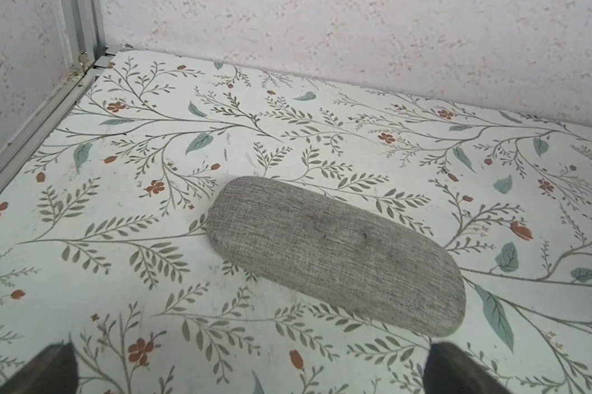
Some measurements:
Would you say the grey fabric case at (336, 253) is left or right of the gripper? right
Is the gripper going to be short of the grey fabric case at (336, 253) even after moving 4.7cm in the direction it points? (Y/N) Y.
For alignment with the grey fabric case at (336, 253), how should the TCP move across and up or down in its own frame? Right: 4.3cm and down: 6.0cm.
